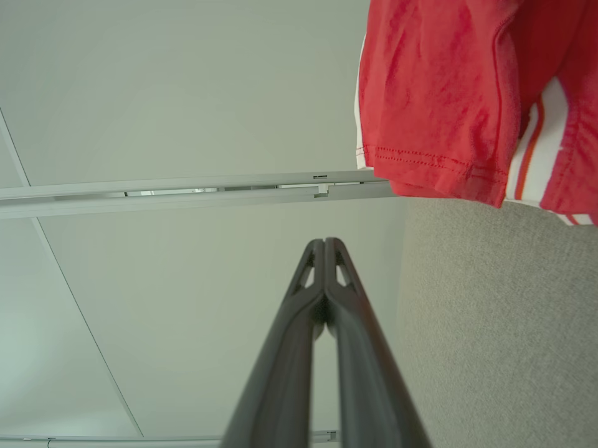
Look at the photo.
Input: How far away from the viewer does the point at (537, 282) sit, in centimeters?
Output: 14.9 cm
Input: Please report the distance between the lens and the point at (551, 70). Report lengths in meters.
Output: 0.103 m
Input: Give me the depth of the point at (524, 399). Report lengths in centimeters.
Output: 16.6 cm
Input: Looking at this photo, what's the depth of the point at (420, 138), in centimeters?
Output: 14.2 cm
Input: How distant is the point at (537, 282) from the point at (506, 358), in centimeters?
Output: 6.2 cm
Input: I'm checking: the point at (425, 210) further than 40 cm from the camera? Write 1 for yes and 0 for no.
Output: 0
